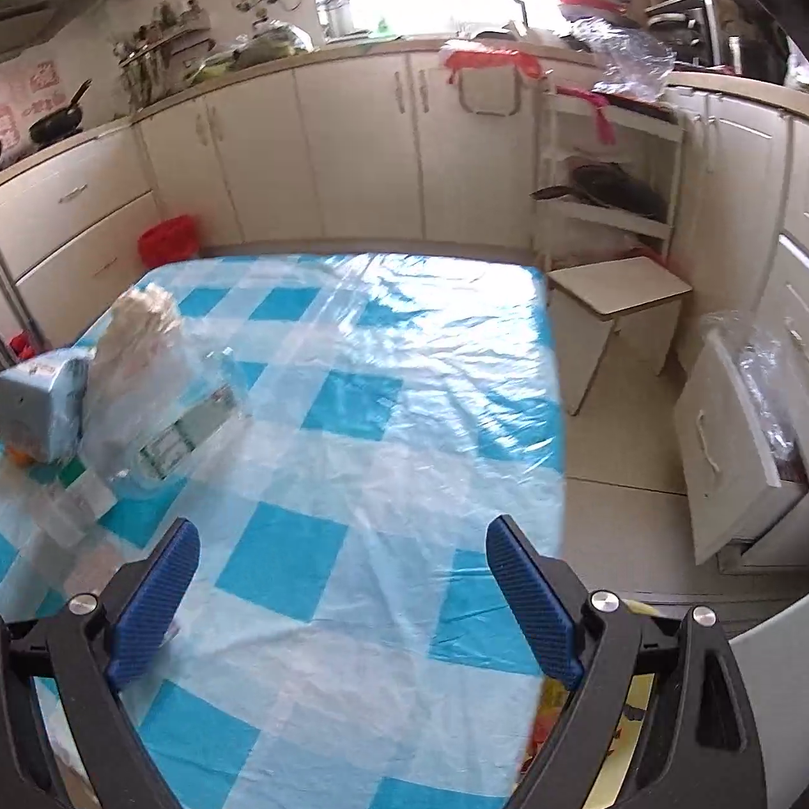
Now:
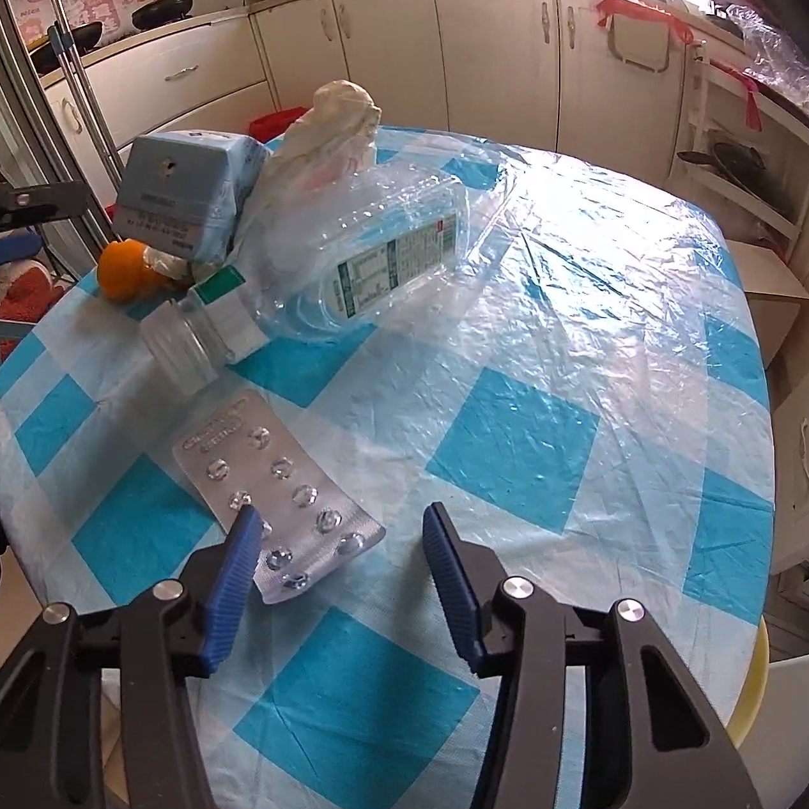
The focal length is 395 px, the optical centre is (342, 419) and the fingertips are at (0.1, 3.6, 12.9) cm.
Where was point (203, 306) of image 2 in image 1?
[64, 489]
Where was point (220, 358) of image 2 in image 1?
[86, 519]
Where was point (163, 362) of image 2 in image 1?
[47, 531]
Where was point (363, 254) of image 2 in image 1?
[157, 437]
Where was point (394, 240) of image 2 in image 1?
[178, 421]
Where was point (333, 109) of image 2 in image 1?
[124, 321]
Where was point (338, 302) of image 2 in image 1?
[149, 472]
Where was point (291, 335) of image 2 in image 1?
[129, 496]
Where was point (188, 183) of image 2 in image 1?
[33, 412]
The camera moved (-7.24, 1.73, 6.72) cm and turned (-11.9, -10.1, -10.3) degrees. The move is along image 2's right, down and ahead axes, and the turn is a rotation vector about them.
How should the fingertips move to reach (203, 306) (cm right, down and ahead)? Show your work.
Same point in image 1: (64, 489)
Lens distortion: too large to triangulate
Estimated depth ≈ 14.4 cm
Right of the camera ≈ -5.5 cm
Down from the camera ≈ -4.4 cm
Offset = (right, down, depth) - fingertips = (-5.5, -4.4, 14.4) - (0.1, 3.6, 12.9) = (-5.6, -8.0, 1.5) cm
Between the fingers? no
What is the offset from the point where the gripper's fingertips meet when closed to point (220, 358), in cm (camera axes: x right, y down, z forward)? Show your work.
Same point in image 1: (86, 519)
Lens distortion: too large to triangulate
Estimated depth ≈ 15.4 cm
Right of the camera ≈ -5.0 cm
Down from the camera ≈ -2.5 cm
Offset = (right, down, depth) - fingertips = (-5.0, -2.5, 15.4) - (0.1, 3.6, 12.9) = (-5.1, -6.1, 2.5) cm
Between the fingers? no
